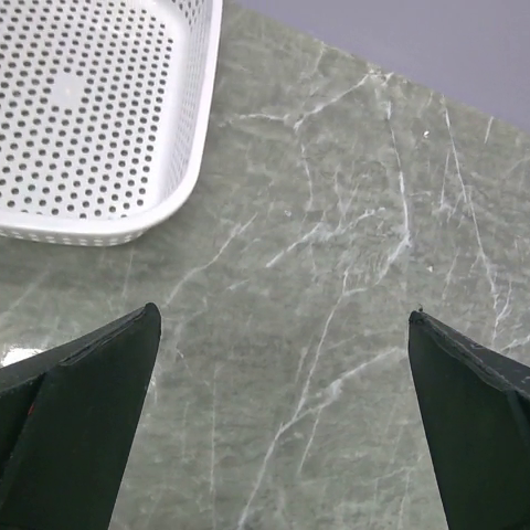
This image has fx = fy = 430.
Which way is the white perforated basket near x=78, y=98, left or right of the gripper jaws? Left.
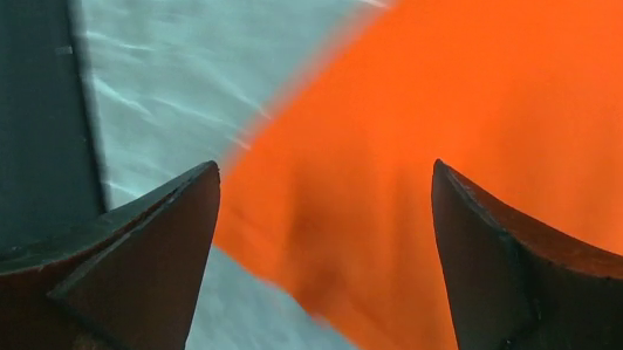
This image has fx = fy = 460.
Which way is the fabric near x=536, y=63, left or right of the gripper jaws? Right.
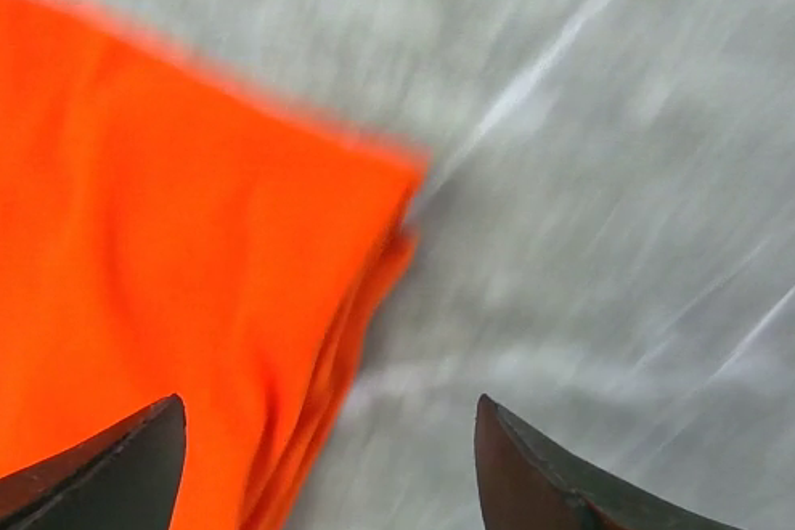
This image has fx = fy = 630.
Which way is the fabric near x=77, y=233, left or right of the gripper jaws? Left.
